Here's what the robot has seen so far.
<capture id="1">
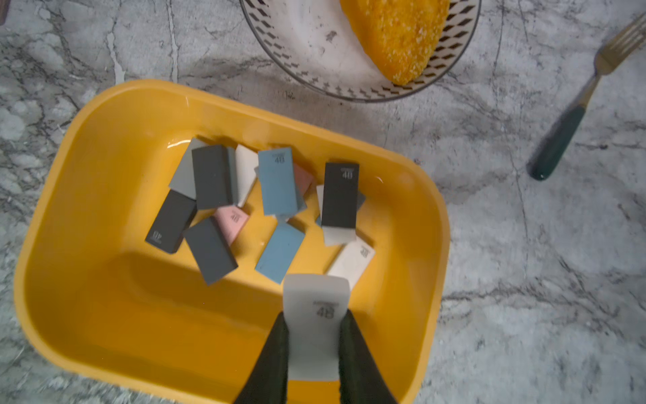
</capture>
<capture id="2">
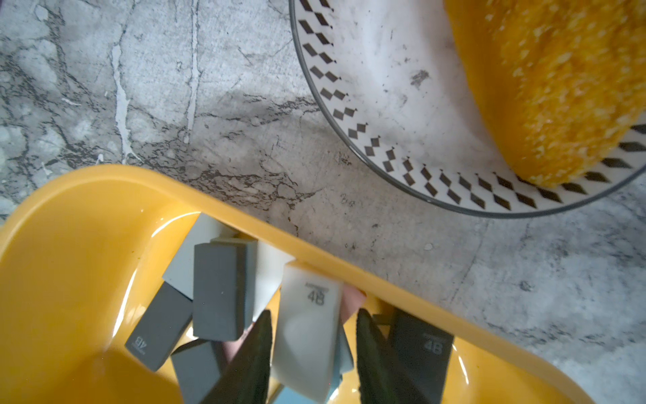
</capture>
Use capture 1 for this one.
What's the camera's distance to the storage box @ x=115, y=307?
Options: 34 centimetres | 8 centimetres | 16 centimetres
16 centimetres
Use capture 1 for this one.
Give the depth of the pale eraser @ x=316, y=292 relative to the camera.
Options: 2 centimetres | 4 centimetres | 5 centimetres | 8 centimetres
8 centimetres
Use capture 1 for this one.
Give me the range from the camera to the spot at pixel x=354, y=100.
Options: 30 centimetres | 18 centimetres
18 centimetres
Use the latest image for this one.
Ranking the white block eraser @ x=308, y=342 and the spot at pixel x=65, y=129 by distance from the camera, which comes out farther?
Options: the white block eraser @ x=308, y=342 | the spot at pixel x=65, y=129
the spot at pixel x=65, y=129
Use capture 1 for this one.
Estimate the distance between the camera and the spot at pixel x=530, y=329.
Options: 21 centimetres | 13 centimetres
21 centimetres
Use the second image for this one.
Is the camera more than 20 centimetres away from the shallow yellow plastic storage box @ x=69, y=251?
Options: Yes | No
No
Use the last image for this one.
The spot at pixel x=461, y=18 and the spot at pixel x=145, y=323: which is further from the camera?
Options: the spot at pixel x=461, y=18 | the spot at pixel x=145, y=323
the spot at pixel x=145, y=323
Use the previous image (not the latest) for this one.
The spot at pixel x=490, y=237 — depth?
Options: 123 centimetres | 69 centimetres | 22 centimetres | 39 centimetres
22 centimetres
